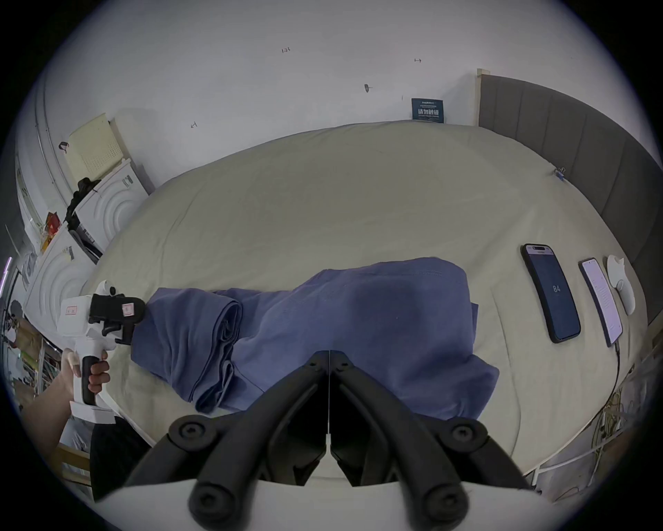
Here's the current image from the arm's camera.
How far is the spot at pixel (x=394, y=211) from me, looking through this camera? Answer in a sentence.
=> The distance between the lens and the spot at pixel (x=394, y=211) is 28.6 cm.
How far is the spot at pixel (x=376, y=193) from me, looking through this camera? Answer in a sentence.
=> The distance between the lens and the spot at pixel (x=376, y=193) is 32.3 cm.
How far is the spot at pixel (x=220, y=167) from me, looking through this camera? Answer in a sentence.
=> The distance between the lens and the spot at pixel (x=220, y=167) is 72.7 cm.
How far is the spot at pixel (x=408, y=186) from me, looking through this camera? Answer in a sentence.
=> The distance between the lens and the spot at pixel (x=408, y=186) is 32.4 cm.
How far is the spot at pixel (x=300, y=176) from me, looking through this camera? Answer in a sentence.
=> The distance between the lens and the spot at pixel (x=300, y=176) is 43.0 cm.
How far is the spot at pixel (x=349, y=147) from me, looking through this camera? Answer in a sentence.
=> The distance between the lens and the spot at pixel (x=349, y=147) is 51.6 cm.
